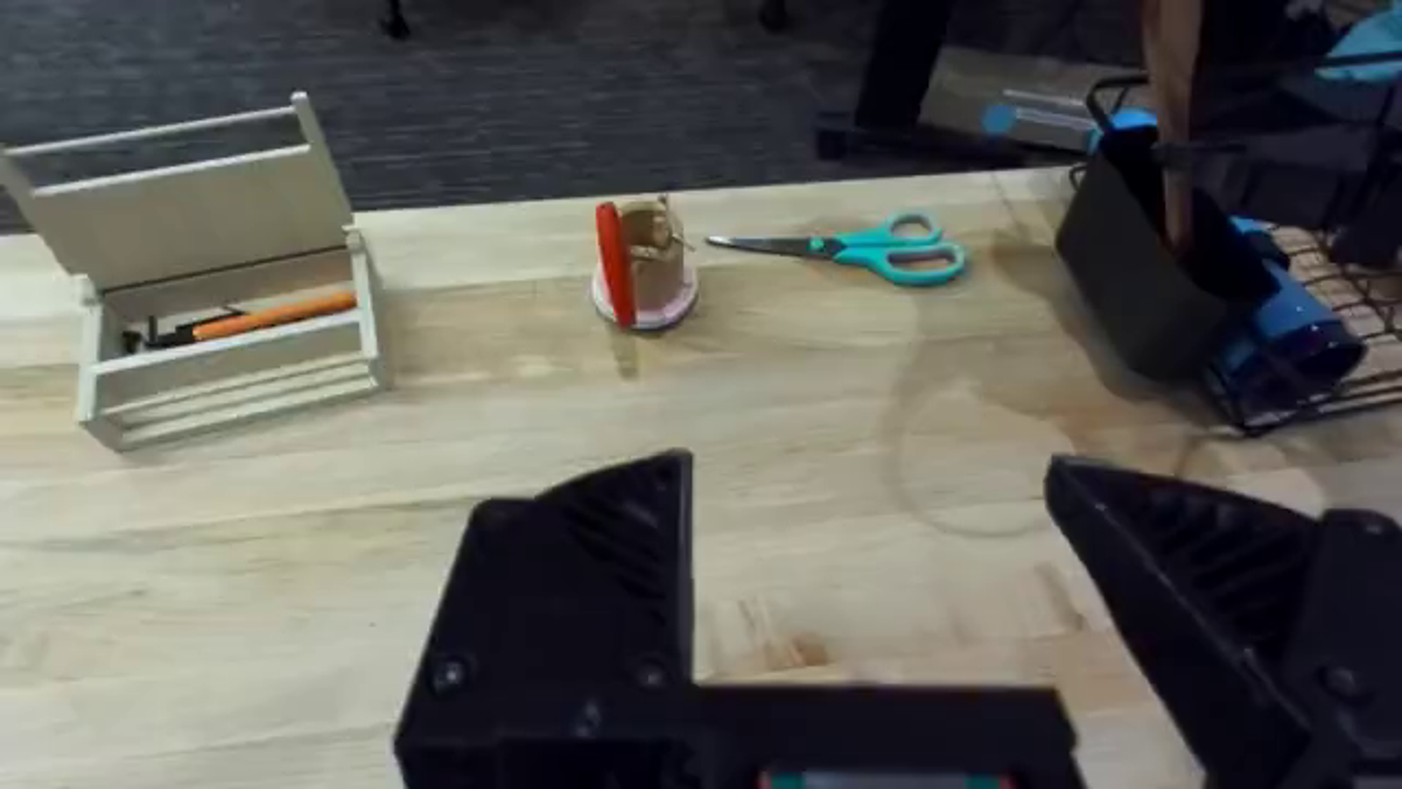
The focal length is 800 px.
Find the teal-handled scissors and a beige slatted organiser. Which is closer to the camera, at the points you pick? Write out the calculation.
Teal-handled scissors: at (879, 250), depth ≈ 64.3 cm
Beige slatted organiser: at (207, 233), depth ≈ 54.6 cm
Comparison: 54.6 < 64.3
Closer: beige slatted organiser
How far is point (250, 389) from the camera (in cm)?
55.8
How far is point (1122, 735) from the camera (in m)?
0.463
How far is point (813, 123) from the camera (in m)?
2.065
